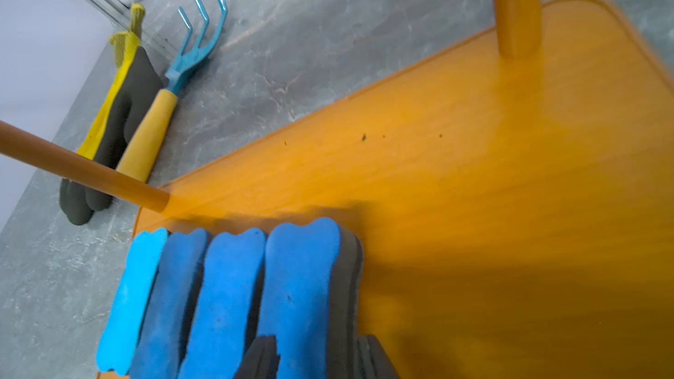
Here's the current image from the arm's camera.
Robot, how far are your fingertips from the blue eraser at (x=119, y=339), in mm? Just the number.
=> 122
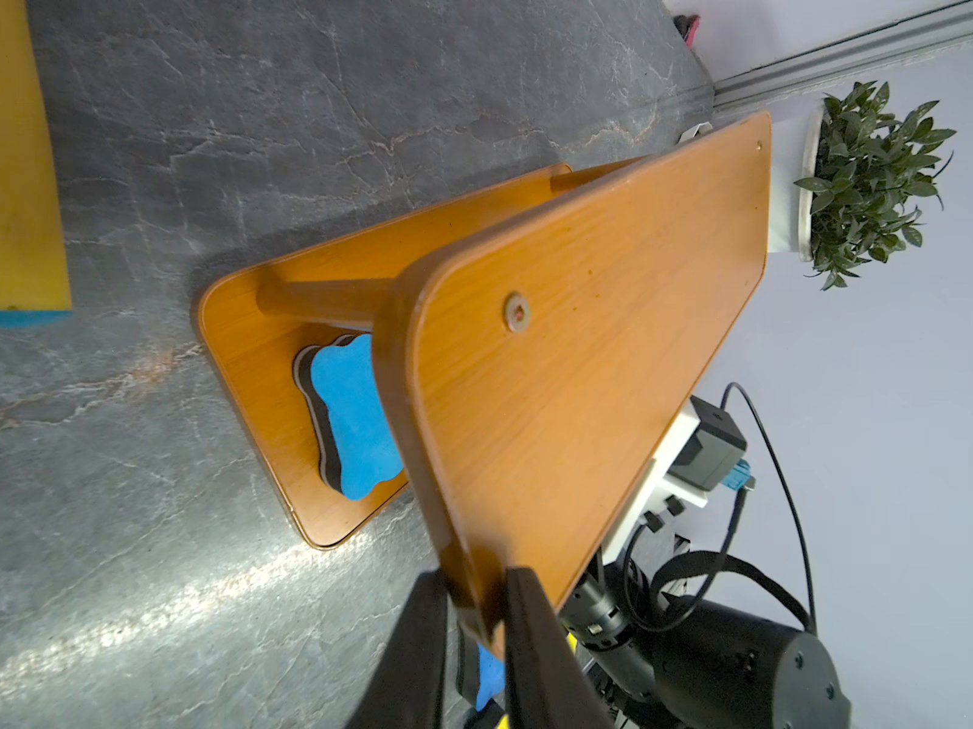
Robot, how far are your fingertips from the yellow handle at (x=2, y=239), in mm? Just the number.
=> 153
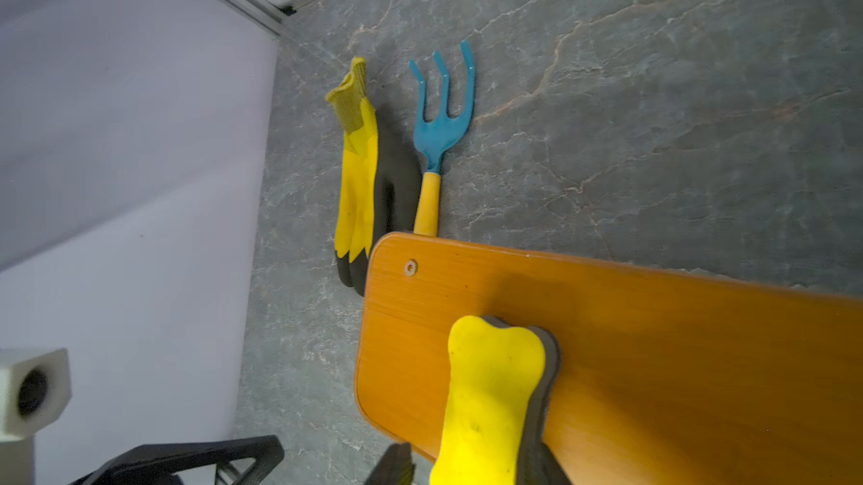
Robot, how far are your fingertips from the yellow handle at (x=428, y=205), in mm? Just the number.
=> 261
